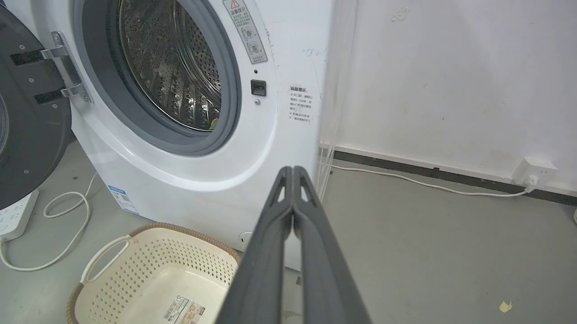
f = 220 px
So how far away from us is the wall socket at (534,173) in this picture (centimeters)? A rough figure will do. Don't use digits. Answer: seventy-two centimetres
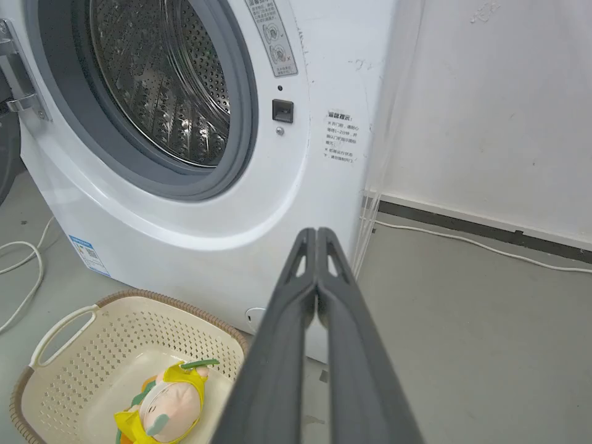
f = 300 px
So how far away from us is point (410,95) in this picture (centimeters)? A rough figure will do. Don't use digits. Answer: seventy-three centimetres
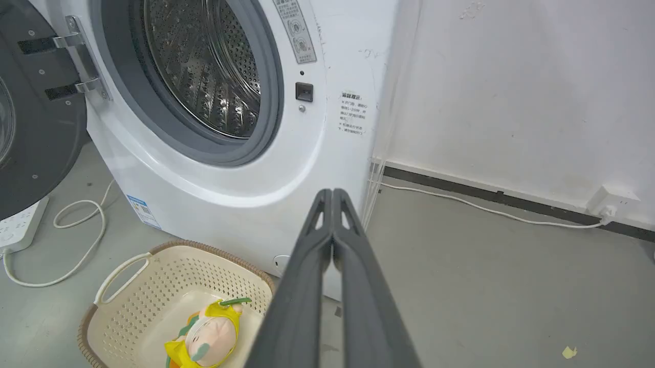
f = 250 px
So how far away from us is the doll at (210,335) in this picture (centimeters)? A rough figure will do. Don't use digits. Answer: thirty-nine centimetres
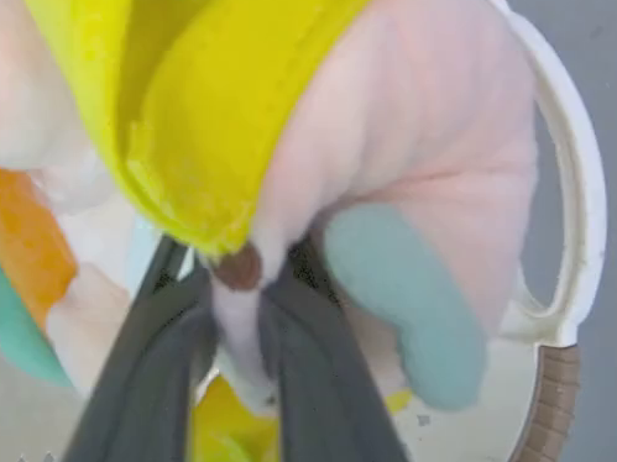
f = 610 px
So how far away from us is point (508,395) in this picture (centimeters)? A rough figure will do. Don't use digits. Answer: twenty-two centimetres
